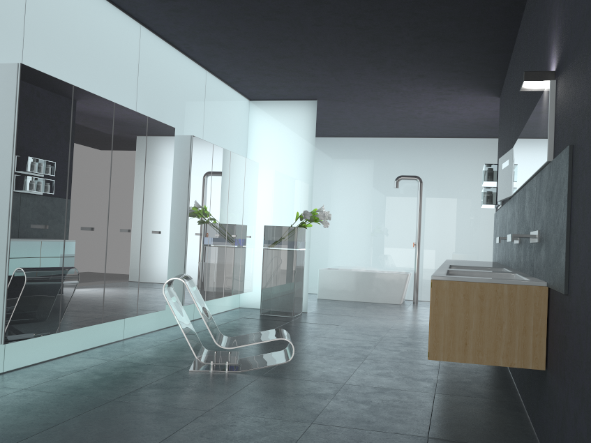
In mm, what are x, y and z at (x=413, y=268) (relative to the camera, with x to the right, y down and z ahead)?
(2722, 1079, 14218)

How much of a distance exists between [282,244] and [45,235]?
17.4ft

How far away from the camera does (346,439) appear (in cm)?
400

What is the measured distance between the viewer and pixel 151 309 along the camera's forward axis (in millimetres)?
7155

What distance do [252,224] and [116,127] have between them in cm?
449

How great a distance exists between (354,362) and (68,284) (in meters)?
2.99

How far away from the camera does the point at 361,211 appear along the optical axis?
47.8 ft

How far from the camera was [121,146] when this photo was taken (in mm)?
6413

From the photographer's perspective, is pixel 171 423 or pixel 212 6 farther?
pixel 212 6

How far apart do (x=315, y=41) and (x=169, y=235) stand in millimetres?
3028

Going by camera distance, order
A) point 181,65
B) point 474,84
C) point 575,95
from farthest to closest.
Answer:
point 474,84 > point 181,65 > point 575,95

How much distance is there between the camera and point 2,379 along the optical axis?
17.2 feet

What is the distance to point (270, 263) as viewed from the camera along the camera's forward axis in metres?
10.3

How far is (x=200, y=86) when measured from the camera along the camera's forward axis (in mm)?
9213

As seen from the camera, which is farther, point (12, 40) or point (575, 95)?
point (12, 40)

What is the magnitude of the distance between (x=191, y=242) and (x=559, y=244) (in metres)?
5.50

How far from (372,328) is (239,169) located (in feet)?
10.5

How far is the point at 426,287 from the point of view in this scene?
556 inches

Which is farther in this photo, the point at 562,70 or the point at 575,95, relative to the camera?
the point at 562,70

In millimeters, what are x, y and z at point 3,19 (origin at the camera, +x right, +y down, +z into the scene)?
(-2465, -1707, 5278)

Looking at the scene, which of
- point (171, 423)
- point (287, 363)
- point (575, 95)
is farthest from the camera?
point (287, 363)

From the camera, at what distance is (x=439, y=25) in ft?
22.9

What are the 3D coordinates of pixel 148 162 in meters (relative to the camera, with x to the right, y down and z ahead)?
(-1.64, -0.66, 6.98)
